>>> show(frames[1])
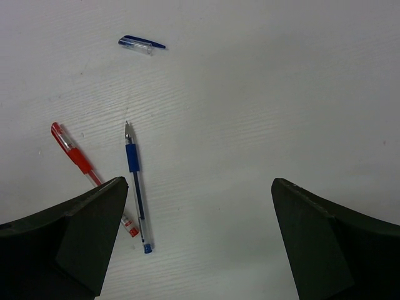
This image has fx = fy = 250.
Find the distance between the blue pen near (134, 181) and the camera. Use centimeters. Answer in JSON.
{"result_cm": 25.4}

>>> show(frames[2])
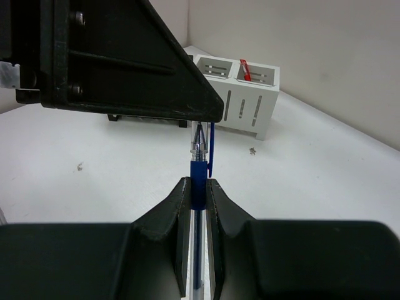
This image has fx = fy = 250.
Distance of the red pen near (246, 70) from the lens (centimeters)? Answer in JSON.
{"result_cm": 53.1}

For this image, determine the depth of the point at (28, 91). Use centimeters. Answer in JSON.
{"result_cm": 9.7}

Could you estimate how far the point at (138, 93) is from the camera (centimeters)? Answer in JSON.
{"result_cm": 11.9}

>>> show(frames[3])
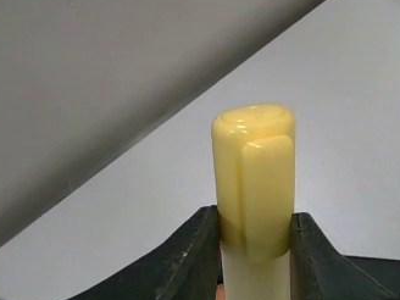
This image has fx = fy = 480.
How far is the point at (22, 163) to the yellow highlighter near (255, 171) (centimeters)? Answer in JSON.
{"result_cm": 26.6}

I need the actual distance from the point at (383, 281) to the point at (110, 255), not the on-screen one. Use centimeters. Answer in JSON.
{"result_cm": 21.2}

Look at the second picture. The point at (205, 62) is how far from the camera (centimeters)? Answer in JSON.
{"result_cm": 55.7}

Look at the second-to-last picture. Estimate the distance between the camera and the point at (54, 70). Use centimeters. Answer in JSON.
{"result_cm": 9.6}

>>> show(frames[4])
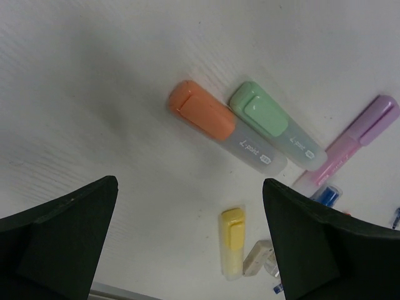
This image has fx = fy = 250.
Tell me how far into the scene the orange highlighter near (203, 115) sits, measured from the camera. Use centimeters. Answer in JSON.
{"result_cm": 15.2}

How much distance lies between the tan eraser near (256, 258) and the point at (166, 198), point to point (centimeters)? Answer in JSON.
{"result_cm": 15.2}

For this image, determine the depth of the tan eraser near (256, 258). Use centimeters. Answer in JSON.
{"result_cm": 28.5}

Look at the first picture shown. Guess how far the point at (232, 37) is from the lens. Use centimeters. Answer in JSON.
{"result_cm": 25.1}

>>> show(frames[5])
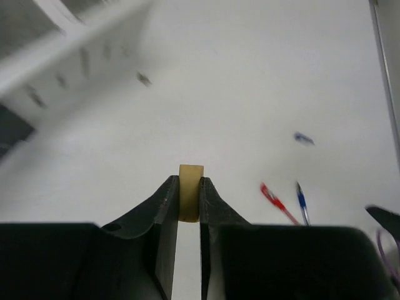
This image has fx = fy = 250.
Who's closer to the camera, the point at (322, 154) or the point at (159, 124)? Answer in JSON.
{"result": "point at (159, 124)"}

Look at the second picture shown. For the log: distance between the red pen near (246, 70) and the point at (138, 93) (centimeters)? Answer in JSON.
{"result_cm": 45.7}

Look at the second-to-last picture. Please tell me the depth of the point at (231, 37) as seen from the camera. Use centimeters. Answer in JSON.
{"result_cm": 14.7}

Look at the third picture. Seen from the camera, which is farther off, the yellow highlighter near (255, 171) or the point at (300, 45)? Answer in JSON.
{"result": "point at (300, 45)"}

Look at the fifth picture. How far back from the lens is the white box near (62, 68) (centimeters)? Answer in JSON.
{"result_cm": 23.2}

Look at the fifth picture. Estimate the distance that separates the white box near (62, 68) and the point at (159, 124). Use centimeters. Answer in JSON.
{"result_cm": 16.0}

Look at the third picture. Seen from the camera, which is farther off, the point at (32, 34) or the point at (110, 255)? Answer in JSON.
{"result": "point at (110, 255)"}

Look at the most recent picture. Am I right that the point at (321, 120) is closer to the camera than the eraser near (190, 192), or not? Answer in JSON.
{"result": false}

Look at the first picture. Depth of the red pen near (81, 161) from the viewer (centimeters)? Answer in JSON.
{"result_cm": 25.7}

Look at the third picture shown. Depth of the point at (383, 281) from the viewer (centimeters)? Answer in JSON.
{"result_cm": 21.3}

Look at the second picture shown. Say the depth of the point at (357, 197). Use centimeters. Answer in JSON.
{"result_cm": 46.0}

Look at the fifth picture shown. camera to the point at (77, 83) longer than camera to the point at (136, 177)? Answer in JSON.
{"result": false}

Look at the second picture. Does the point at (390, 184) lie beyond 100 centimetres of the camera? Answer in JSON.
{"result": false}

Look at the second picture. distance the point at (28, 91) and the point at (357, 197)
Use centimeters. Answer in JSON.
{"result_cm": 52.9}

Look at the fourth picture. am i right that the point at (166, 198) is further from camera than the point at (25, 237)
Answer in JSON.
{"result": true}

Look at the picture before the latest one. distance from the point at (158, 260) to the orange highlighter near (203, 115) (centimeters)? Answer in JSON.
{"result_cm": 17.0}

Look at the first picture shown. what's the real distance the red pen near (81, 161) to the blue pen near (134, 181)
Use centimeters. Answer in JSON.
{"result_cm": 6.1}

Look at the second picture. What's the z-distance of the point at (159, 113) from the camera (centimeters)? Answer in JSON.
{"result_cm": 12.5}

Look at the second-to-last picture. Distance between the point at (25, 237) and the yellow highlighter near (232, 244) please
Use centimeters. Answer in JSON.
{"result_cm": 20.2}

